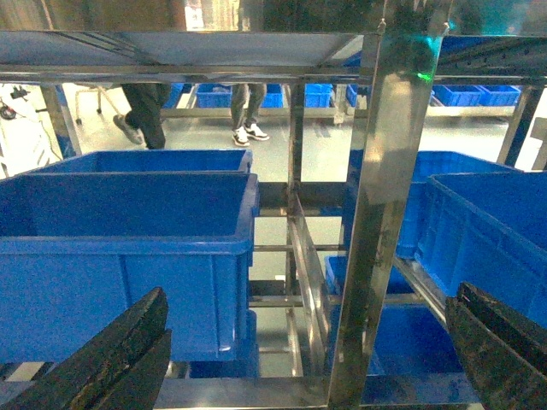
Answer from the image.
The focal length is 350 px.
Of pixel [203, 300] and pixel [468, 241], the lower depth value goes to pixel [203, 300].
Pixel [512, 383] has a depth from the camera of 78 mm.
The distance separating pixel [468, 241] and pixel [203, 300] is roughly 371 mm.
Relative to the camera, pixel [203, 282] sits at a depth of 386 mm.
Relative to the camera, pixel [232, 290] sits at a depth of 399 mm.
